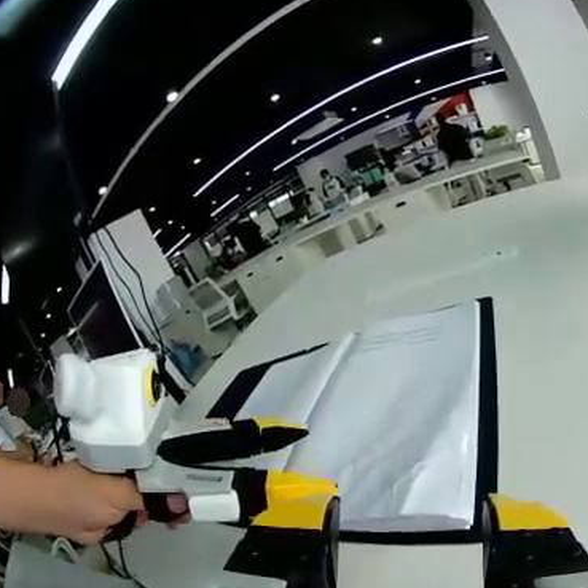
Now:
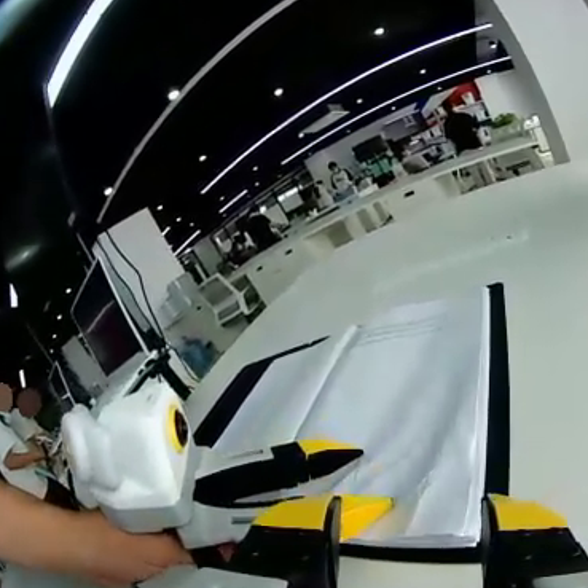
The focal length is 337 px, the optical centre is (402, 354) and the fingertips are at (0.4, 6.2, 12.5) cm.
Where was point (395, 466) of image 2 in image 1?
[391, 457]
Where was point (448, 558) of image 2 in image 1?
[442, 538]
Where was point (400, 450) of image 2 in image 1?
[396, 444]
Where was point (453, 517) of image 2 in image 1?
[446, 499]
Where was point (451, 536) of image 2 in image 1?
[446, 517]
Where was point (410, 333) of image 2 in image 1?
[405, 342]
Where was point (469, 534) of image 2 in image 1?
[463, 517]
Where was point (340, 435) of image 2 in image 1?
[339, 437]
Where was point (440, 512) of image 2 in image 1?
[434, 494]
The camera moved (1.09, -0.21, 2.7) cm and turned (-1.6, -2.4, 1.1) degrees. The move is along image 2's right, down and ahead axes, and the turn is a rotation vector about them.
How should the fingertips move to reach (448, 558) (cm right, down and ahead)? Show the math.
Match in image 1: (442, 538)
Lens distortion: too large to triangulate
Estimated depth ~ 16.4 cm
Right of the camera ~ 2.6 cm
Down from the camera ~ 11.5 cm
Offset = (right, down, depth) - fingertips = (2.6, 11.5, 16.4) - (0.4, 6.2, 12.5) = (2.2, 5.3, 3.9) cm
Between the fingers? no
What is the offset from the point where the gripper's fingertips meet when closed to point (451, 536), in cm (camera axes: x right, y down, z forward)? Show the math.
Match in image 1: (446, 517)
Lens distortion: too large to triangulate
Estimated depth ~ 16.5 cm
Right of the camera ~ 2.7 cm
Down from the camera ~ 10.0 cm
Offset = (right, down, depth) - fingertips = (2.7, 10.0, 16.5) - (0.4, 6.2, 12.5) = (2.3, 3.8, 4.0) cm
Between the fingers? no
